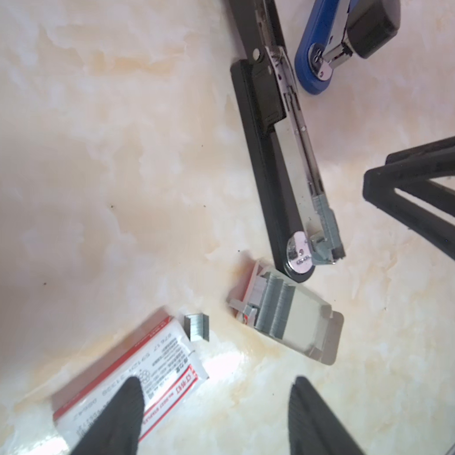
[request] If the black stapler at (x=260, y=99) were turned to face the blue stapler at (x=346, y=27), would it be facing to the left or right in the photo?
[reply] right
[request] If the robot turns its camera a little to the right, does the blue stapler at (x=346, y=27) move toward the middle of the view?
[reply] yes
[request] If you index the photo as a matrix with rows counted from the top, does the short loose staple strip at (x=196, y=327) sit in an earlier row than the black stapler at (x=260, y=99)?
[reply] no
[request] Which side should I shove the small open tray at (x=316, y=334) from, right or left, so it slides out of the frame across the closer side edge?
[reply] left
